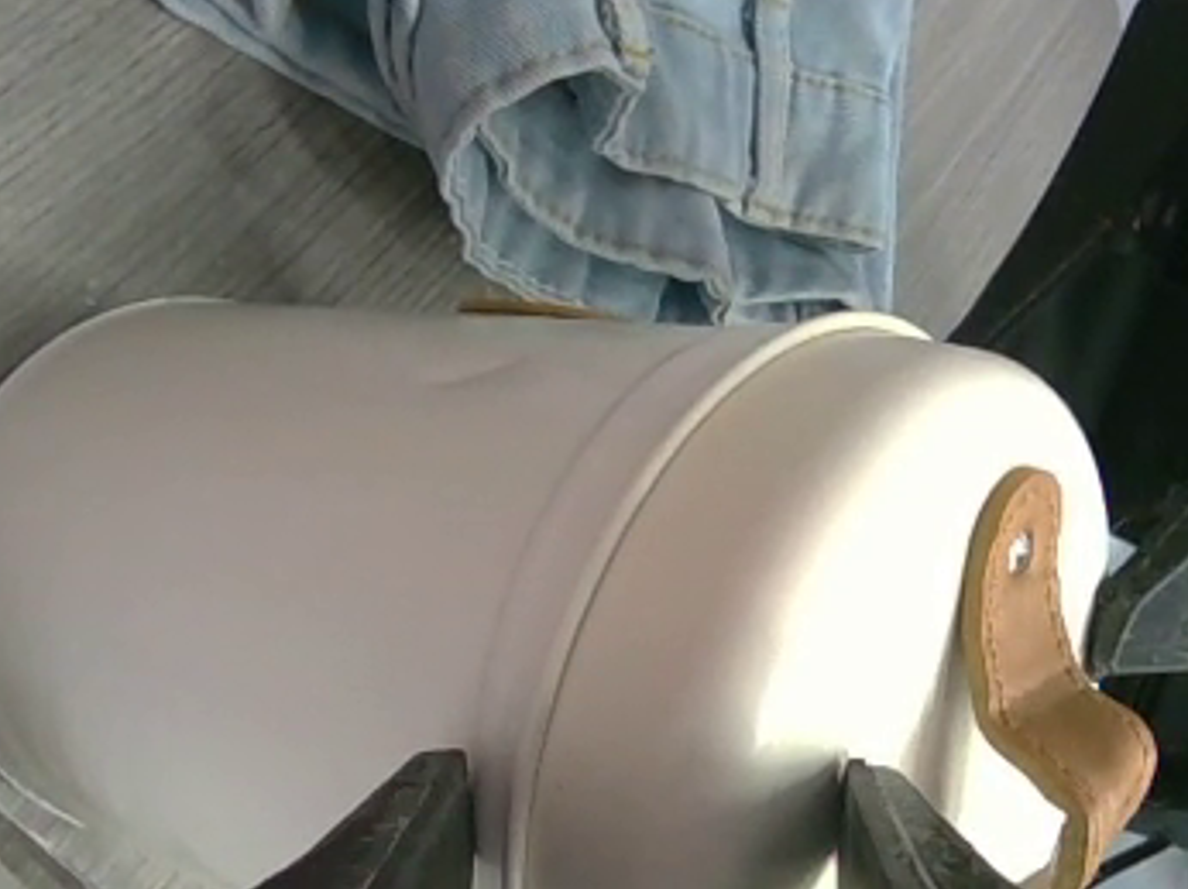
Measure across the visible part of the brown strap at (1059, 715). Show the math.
Actual size ≈ 4.2 cm
Endpoints: (987, 499), (1104, 850)
Size in pixels = √((1104 − 987)² + (850 − 499)²) = 370 px
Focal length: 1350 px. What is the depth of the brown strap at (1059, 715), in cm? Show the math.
Depth = focal length × actual size ÷ size in pixels = 1350 × 4.2 ÷ 370 = 15.3 cm
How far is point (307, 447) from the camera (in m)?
0.175
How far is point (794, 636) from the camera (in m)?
0.134
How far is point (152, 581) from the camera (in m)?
0.181
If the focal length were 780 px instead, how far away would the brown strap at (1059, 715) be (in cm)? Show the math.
Depth = focal length × actual size ÷ size in pixels = 780 × 4.2 ÷ 370 = 8.9 cm
